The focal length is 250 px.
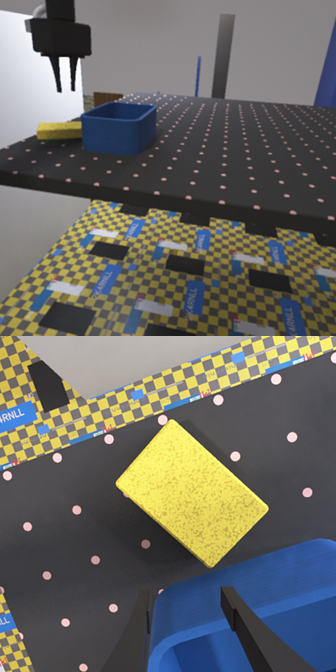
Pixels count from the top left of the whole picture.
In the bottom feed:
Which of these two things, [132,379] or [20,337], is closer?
[20,337]

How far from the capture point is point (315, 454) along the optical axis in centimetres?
21.2

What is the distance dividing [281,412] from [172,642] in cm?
19.4

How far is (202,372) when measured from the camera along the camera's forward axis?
87.4 centimetres

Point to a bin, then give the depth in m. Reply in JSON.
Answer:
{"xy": [271, 591], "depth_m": 0.166}

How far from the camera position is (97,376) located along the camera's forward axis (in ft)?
2.421

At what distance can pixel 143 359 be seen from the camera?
73.8cm

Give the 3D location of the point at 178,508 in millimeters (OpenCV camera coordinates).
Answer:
(8, 3, 188)

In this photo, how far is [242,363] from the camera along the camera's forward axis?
0.872 m

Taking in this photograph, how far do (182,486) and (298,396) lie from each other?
123 millimetres

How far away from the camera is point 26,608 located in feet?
0.746

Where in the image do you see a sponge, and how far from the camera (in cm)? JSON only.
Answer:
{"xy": [191, 494], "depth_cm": 18.7}

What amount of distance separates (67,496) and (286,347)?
0.975 metres

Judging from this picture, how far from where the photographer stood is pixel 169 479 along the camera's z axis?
18.6 centimetres

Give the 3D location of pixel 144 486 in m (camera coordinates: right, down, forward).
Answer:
(-0.019, -0.014, 0.186)

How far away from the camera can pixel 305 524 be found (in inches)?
8.62

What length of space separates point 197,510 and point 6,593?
196mm

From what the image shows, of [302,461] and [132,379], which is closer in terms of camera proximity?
[302,461]

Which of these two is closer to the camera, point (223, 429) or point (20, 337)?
point (223, 429)
